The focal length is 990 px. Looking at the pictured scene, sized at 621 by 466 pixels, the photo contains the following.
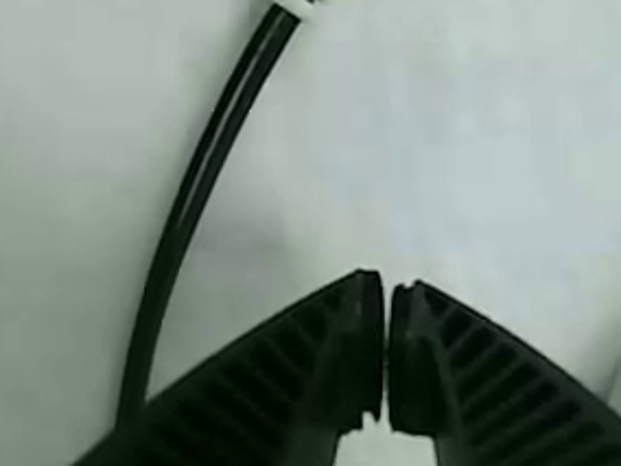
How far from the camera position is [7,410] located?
15.1cm

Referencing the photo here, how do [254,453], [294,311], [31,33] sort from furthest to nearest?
[31,33]
[294,311]
[254,453]

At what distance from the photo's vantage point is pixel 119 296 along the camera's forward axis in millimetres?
151

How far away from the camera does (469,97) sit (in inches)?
5.97

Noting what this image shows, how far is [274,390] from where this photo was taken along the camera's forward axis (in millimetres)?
106

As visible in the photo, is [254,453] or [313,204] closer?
[254,453]

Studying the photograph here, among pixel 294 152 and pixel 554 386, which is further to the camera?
pixel 294 152

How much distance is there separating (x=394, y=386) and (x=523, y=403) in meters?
0.026

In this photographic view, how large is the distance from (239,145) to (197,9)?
0.069 feet

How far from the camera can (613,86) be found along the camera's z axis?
153 millimetres

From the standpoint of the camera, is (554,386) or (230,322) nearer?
(554,386)

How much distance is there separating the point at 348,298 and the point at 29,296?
5.3cm

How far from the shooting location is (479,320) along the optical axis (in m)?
0.115

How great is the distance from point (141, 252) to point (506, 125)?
5.9 centimetres

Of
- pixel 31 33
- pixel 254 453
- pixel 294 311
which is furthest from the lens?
pixel 31 33

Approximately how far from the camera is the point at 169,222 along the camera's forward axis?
14.8 cm

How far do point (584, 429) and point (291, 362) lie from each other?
0.033 m

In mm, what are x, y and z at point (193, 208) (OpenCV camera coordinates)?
(-17, -4, 148)

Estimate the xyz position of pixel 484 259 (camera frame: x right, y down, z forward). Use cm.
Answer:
(2.7, 0.4, 15.3)

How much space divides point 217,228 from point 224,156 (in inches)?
0.43

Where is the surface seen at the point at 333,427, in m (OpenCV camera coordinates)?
(0.003, 0.022, 0.114)

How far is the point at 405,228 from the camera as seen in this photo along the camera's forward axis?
0.500 feet

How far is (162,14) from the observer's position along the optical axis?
5.86 inches
